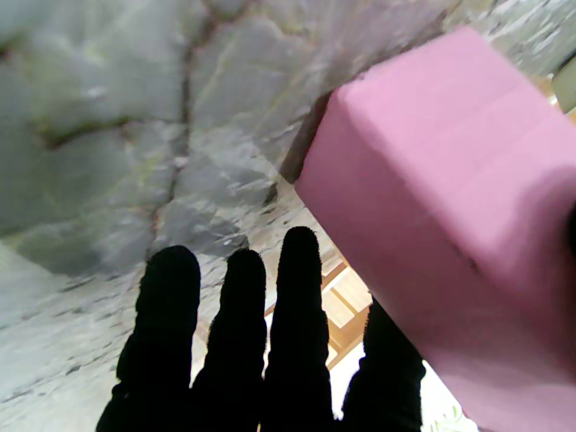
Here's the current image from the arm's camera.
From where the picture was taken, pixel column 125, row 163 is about 6 cm away.
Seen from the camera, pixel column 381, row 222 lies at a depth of 9 cm.
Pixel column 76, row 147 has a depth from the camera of 5 cm.
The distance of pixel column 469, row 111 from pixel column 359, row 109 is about 3 cm.
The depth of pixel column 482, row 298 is 8 cm.
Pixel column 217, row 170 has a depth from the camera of 9 cm.
